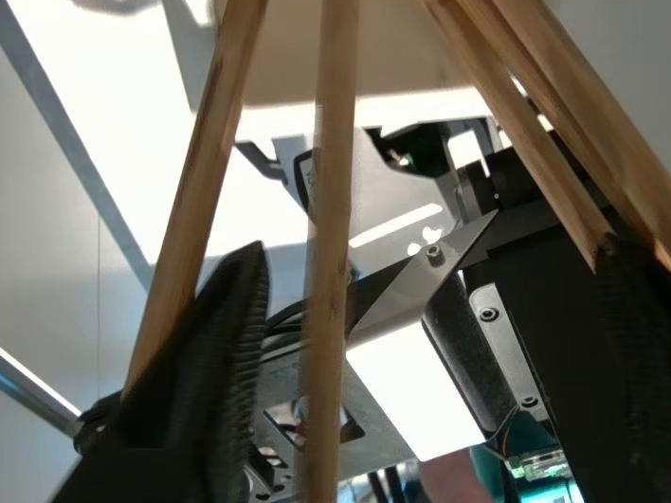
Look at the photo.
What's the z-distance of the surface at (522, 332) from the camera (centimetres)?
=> 32 centimetres.
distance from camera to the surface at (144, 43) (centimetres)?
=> 83 centimetres.
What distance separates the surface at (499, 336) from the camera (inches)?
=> 14 inches.
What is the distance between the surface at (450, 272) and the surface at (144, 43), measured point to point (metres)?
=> 0.63 metres.
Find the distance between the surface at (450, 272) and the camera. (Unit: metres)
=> 0.36 metres.
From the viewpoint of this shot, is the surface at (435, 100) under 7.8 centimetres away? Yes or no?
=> No.
